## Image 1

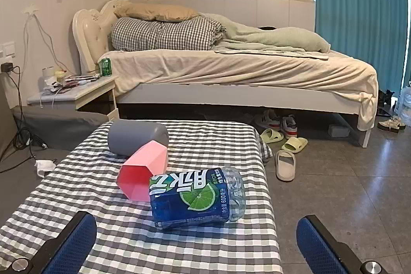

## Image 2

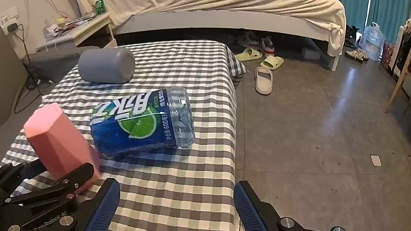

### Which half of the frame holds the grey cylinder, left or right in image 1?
left

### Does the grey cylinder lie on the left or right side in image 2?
left

